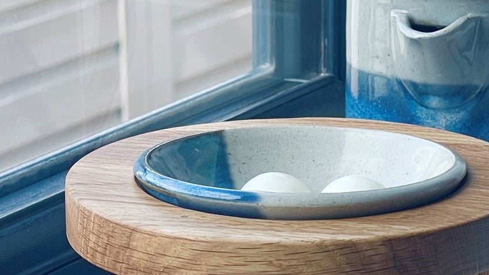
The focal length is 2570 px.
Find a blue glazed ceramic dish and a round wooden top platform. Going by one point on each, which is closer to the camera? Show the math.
Blue glazed ceramic dish: at (301, 160), depth ≈ 87.1 cm
Round wooden top platform: at (296, 245), depth ≈ 77.3 cm
Comparison: 77.3 < 87.1
Closer: round wooden top platform
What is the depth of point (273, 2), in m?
1.070
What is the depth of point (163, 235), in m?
0.782
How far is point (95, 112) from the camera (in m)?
0.974
